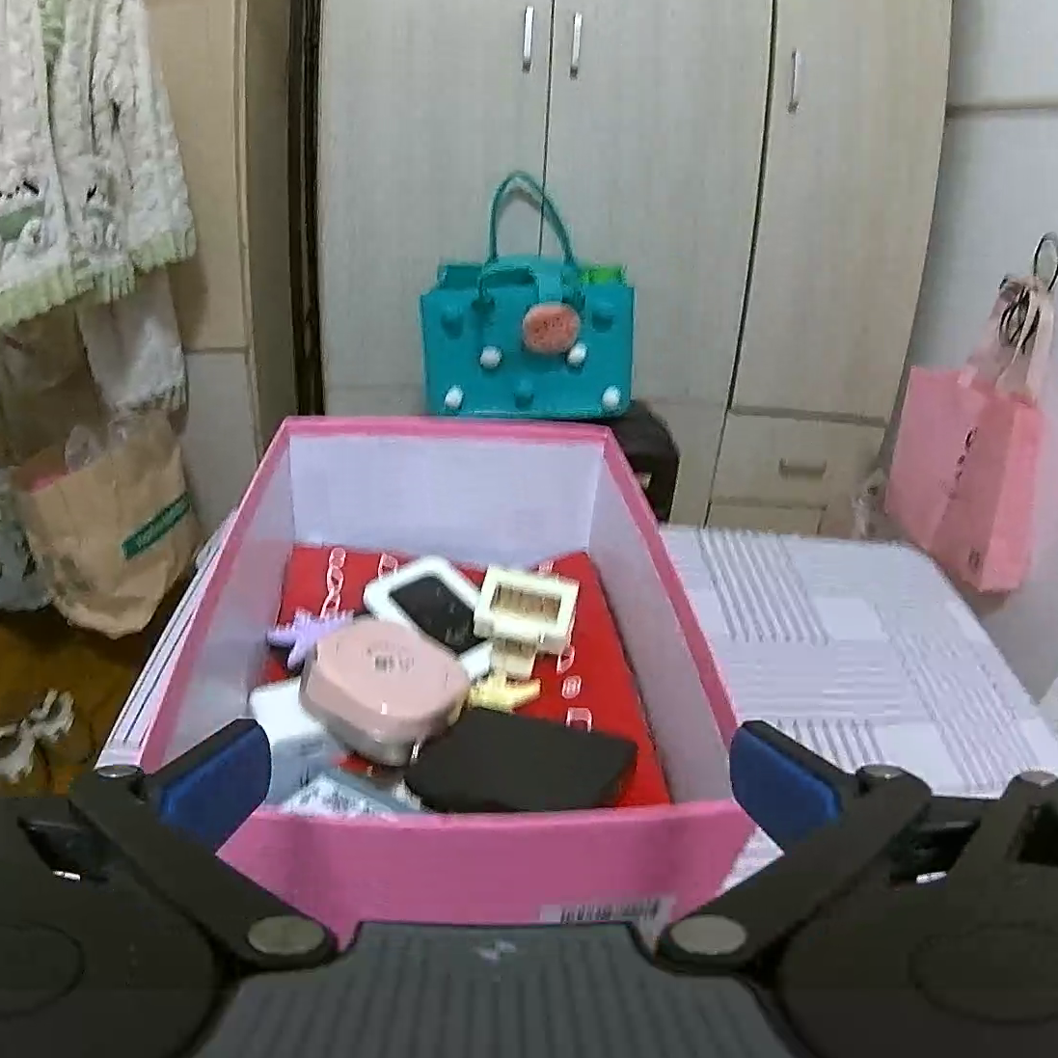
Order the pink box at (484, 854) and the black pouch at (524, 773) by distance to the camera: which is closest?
the pink box
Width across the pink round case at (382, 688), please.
7.6 cm
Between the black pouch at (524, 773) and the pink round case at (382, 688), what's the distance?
7.8 cm
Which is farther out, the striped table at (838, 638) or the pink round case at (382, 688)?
the striped table
